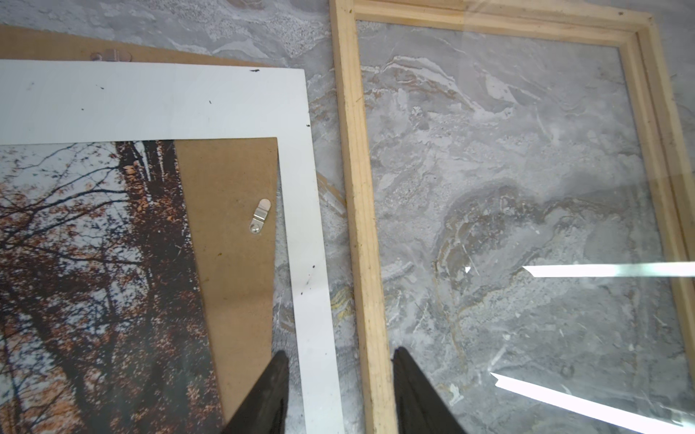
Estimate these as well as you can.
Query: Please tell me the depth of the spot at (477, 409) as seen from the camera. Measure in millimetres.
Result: Somewhere near 181 millimetres.
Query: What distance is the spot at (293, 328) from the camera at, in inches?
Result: That's 6.4 inches.
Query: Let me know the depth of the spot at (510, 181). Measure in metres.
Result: I'd say 0.213 metres.
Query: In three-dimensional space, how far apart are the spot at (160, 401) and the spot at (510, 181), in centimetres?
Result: Roughly 29.3 centimetres in a straight line.
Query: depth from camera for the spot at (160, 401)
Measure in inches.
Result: It's 5.5 inches away.
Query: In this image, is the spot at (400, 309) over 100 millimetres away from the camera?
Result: yes
